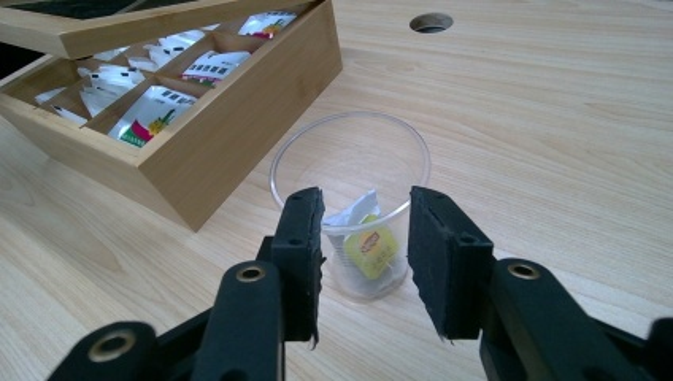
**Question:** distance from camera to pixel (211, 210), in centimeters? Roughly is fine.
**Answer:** ~27 centimeters

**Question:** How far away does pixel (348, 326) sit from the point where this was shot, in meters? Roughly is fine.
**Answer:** ~0.20 meters

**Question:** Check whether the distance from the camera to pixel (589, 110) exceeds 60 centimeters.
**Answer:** No

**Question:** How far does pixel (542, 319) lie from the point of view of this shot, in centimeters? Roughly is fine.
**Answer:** ~6 centimeters

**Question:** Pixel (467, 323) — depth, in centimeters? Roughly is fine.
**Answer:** ~8 centimeters

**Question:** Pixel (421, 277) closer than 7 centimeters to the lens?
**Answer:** No

